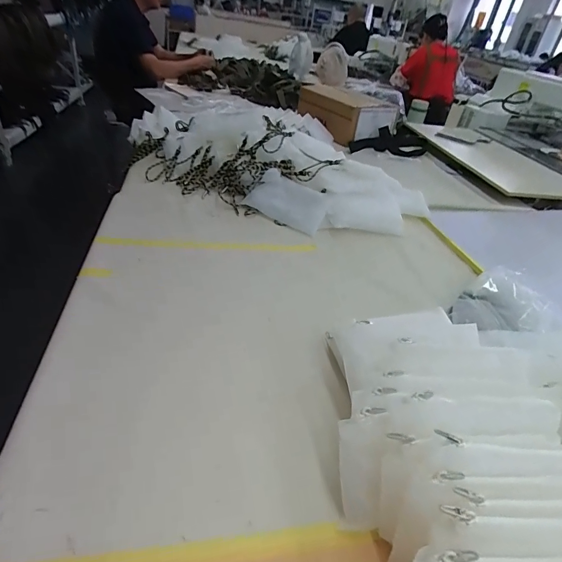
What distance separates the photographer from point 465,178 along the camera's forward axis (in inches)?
52.58

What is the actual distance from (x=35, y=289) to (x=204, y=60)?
140.8 cm

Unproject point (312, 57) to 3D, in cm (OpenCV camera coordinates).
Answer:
(21.0, -151.4, 256.9)

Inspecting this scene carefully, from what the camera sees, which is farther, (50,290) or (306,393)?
(50,290)

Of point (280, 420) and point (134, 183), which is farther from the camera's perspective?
point (134, 183)

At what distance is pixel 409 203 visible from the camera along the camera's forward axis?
1033mm

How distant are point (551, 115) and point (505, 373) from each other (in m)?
1.79

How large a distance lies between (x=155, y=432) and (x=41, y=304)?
169.0cm

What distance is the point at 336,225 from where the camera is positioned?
913 millimetres

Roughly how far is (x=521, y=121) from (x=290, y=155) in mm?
1407

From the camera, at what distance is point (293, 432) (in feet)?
1.56

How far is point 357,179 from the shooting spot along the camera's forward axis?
959 mm

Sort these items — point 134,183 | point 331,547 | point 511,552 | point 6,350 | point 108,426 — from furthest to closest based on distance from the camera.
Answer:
point 6,350
point 134,183
point 108,426
point 331,547
point 511,552

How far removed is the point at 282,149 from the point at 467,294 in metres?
0.56

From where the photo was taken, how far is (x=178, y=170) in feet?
3.26

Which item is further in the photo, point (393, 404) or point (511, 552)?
point (393, 404)

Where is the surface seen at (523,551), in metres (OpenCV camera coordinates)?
(0.203, 0.227, 0.317)

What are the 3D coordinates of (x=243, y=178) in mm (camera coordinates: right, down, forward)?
(-93, -251, 930)

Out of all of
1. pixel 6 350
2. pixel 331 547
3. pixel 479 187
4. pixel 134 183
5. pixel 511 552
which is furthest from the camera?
pixel 6 350

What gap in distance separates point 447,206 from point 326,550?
3.152ft

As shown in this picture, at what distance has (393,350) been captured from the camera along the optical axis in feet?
1.58

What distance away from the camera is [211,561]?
1.195 ft

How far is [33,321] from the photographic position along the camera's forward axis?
5.963ft
